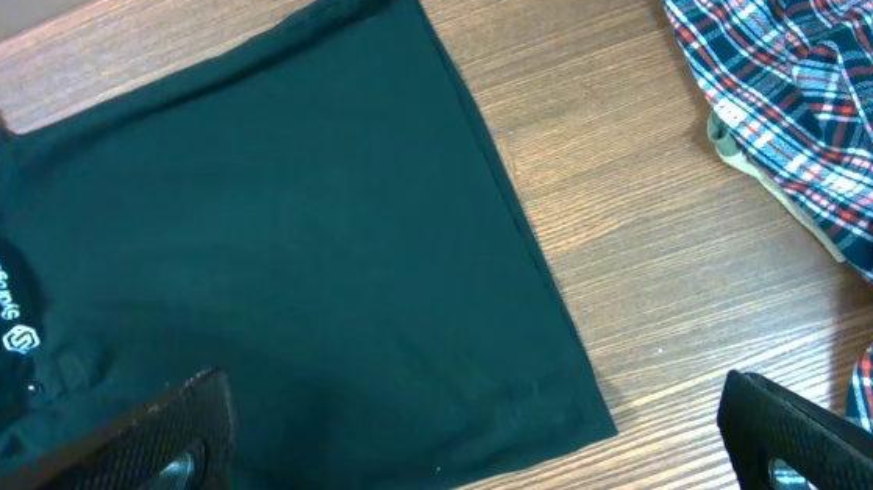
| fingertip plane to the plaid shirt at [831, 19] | 31.6 centimeters. |
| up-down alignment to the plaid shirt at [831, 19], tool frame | 4.4 centimeters up. |
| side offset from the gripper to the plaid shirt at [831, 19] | 24.5 centimeters right. |
